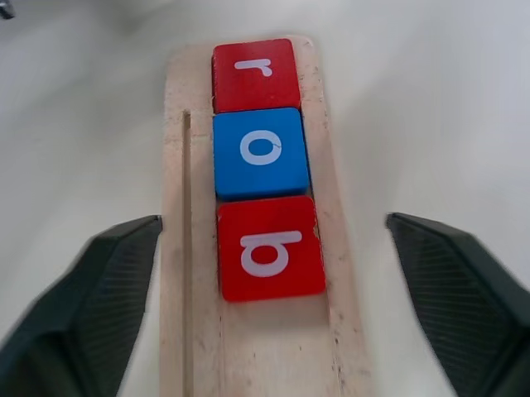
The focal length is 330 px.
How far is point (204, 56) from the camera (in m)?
0.138
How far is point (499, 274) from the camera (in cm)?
6.4
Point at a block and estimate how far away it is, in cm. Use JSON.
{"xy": [254, 74], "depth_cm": 12.6}
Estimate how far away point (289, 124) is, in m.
0.118
